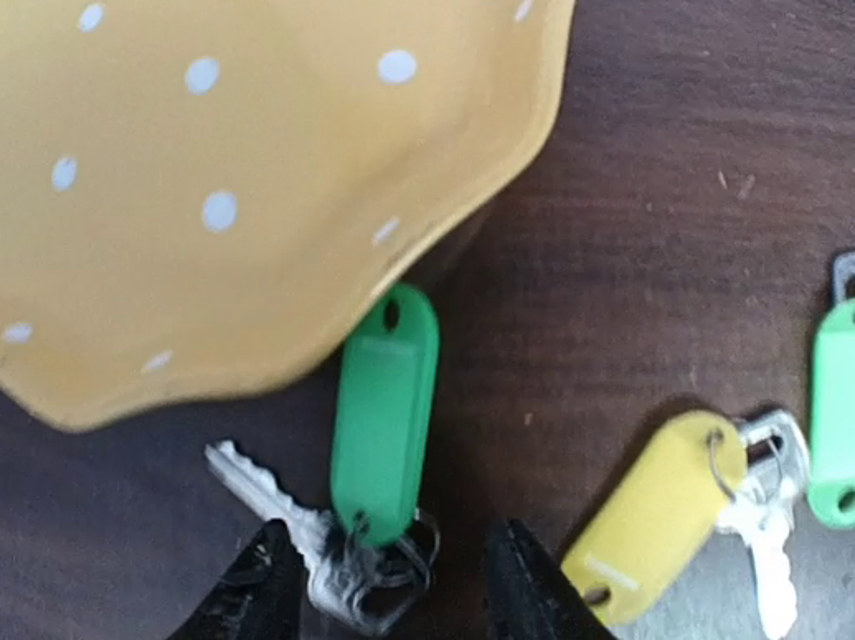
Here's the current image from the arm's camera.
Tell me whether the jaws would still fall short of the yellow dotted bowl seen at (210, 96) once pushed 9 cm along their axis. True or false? False
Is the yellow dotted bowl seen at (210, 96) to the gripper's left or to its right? Left
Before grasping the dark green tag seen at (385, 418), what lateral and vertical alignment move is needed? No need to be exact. Left: 0 cm, up: 2 cm
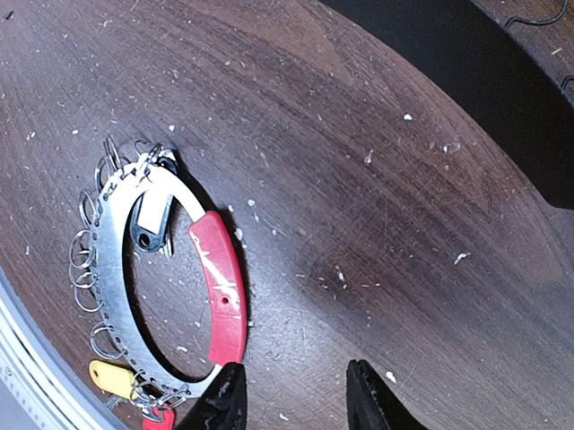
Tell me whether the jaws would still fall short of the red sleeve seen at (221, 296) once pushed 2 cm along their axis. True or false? True
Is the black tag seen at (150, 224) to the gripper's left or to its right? Left
